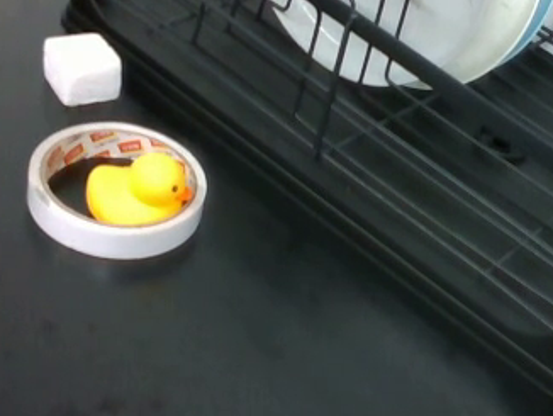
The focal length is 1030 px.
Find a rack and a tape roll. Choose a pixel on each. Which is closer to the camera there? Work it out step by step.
Rack: pixel (541, 197), depth ~ 67.5 cm
Tape roll: pixel (75, 145), depth ~ 57.0 cm
Depths: 57.0 < 67.5
Closer: tape roll
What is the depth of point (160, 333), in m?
0.505
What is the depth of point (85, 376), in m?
0.473
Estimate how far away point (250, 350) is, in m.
0.514
